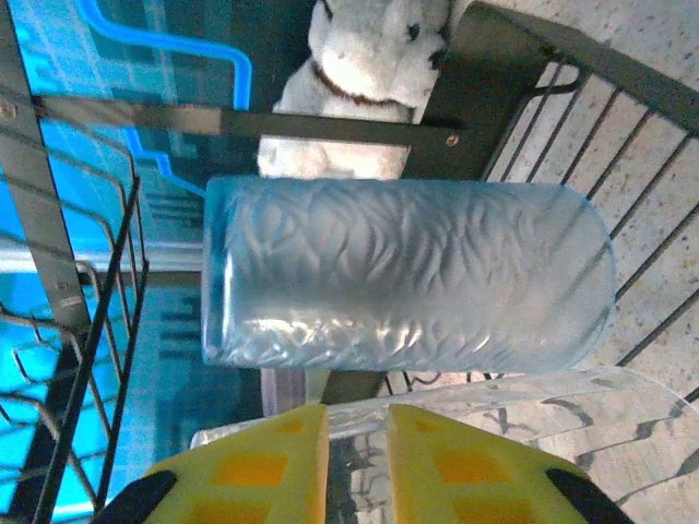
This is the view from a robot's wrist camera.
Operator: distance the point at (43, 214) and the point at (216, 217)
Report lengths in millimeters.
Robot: approximately 109 mm
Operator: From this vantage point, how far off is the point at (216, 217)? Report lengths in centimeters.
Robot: approximately 14.3 cm
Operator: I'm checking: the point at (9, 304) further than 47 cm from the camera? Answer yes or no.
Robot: yes
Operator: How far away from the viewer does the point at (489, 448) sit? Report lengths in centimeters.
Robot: approximately 7.0 cm
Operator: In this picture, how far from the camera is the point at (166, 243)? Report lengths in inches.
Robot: approximately 36.8 in
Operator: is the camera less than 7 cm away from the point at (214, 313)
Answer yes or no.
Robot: no
